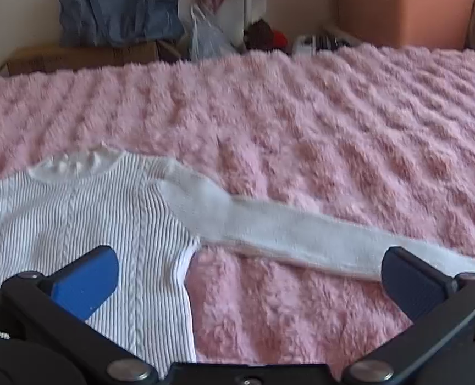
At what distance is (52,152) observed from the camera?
66.6cm

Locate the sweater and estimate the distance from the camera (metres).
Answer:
(83, 219), 0.524 metres

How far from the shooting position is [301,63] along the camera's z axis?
102.3cm

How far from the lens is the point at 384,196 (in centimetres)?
55.3

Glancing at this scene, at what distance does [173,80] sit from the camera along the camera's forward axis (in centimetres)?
94.3

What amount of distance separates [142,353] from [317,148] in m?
0.420

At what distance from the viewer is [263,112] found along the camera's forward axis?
758 millimetres

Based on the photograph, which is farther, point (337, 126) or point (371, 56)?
point (371, 56)

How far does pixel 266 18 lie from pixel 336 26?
1.112 feet

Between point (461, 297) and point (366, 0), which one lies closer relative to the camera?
point (461, 297)

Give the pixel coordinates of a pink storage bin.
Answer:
[403, 1]

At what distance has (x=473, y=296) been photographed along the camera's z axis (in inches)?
2.99

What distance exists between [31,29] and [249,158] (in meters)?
1.565

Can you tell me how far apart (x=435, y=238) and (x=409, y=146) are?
21.2cm

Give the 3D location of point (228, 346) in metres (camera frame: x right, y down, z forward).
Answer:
(-0.009, 0.152, 0.383)

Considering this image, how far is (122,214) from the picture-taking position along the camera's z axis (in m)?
0.530

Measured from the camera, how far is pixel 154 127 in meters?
0.716

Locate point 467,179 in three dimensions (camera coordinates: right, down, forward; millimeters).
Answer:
(361, -14, 571)

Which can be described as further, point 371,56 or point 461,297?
point 371,56
